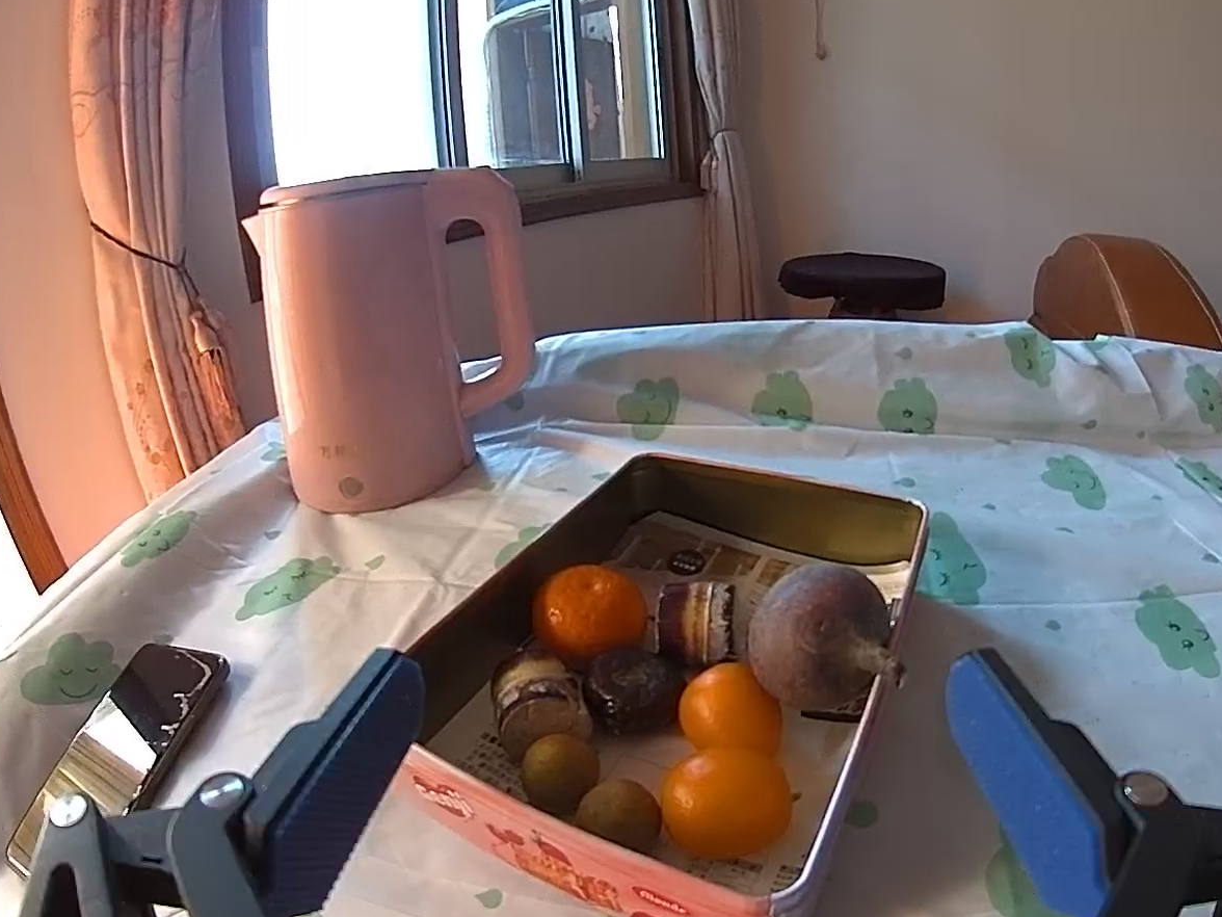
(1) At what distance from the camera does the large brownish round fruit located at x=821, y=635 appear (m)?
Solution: 0.180 meters.
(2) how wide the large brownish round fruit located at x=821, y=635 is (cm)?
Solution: 4.8 centimeters.
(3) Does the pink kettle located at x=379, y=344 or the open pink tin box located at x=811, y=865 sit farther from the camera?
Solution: The pink kettle.
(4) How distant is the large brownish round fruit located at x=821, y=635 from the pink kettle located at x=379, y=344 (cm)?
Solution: 31.0 centimeters.
